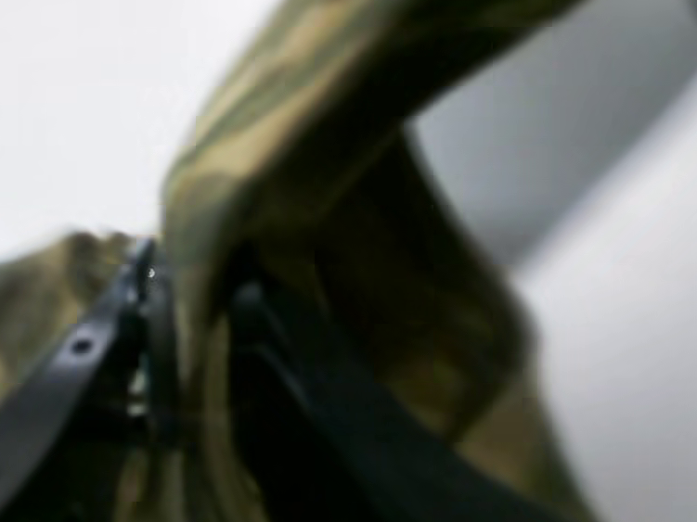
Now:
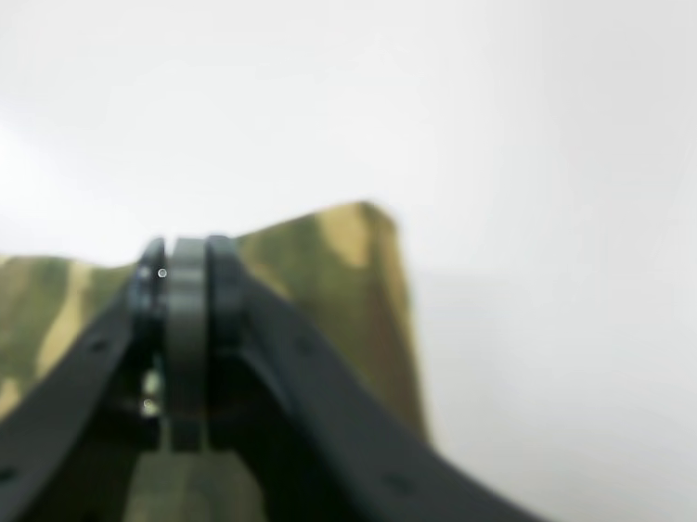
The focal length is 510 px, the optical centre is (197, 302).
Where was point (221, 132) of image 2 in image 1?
[12, 165]
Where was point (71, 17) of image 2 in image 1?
out of view
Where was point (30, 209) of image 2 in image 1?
out of view
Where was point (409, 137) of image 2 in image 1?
[107, 157]
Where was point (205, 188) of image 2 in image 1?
[5, 200]
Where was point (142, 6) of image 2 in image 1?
out of view
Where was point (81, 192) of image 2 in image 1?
out of view
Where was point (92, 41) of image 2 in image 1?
out of view
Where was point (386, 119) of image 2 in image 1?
[96, 148]
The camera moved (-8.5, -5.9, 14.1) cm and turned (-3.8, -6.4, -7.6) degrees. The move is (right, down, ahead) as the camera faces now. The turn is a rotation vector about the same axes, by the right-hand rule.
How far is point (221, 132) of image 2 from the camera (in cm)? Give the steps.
Same point in image 1: (12, 165)
Lens distortion: small
Corrected for the turn = (12, 165) rotated by (3.8, 6.4, 7.6) degrees = (92, 114)
Shift in x = 92 - 221 = -129 px
Pixels from centre = 92 - 197 = -105 px
Depth = (focal length × move right - pixels from centre × move ahead) / shift = (510 × (-8.5) - (-105) × 14.1) / (-129) = (-4335 - (-1480.5)) / (-129) = -2854.5 / (-129) = 22.1 cm
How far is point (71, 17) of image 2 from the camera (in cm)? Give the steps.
Same point in image 1: out of view, so can't triangulate
Estimated depth ≈ 28.3 cm
